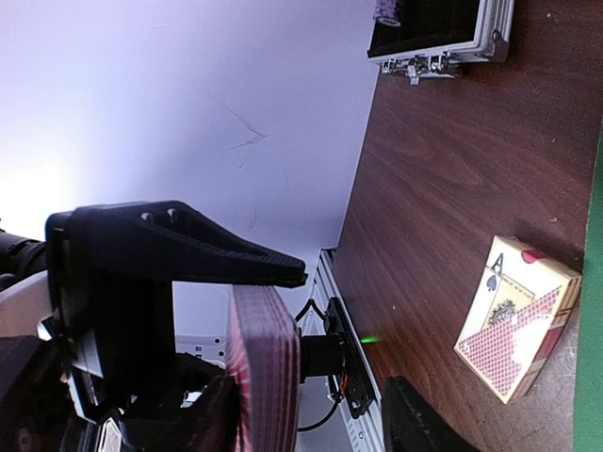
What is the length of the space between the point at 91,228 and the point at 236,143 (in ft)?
1.342

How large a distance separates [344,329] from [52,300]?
41.3 centimetres

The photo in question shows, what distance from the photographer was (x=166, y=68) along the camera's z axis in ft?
1.340

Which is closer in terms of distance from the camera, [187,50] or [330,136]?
[187,50]

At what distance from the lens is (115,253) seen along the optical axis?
99 mm

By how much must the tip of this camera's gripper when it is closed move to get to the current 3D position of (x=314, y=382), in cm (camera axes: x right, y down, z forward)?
(1.4, 26.9, 50.5)

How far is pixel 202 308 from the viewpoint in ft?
2.080

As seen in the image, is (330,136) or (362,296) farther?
(330,136)

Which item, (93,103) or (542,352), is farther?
(93,103)

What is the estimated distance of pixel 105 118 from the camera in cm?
42.6

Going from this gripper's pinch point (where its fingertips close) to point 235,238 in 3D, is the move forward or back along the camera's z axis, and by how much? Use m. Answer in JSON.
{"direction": "forward", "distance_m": 0.047}

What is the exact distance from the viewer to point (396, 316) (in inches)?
13.28

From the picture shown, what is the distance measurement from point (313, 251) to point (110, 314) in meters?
0.506

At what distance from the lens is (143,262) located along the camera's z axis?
0.102 meters

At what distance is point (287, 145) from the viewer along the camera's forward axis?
1.631 feet

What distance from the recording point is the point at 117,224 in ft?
0.325

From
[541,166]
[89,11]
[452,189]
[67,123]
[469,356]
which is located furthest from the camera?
[67,123]

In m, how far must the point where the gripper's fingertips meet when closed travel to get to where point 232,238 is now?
0.076

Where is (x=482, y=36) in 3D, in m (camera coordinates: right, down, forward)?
(0.119, -0.126, 0.167)

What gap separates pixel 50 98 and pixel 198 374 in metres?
0.523

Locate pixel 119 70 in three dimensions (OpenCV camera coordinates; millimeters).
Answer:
(-287, -236, 394)

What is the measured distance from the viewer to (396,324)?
0.334 m

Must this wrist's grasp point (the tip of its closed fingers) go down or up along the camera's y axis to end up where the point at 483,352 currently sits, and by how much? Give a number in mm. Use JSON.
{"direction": "down", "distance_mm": 32}

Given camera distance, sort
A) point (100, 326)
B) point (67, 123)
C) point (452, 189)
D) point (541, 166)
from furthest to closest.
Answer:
point (67, 123)
point (452, 189)
point (541, 166)
point (100, 326)

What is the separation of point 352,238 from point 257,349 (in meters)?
0.409

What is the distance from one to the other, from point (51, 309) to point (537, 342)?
0.241 m

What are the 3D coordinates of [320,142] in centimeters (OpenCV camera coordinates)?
(2.3, -12.9, 50.0)
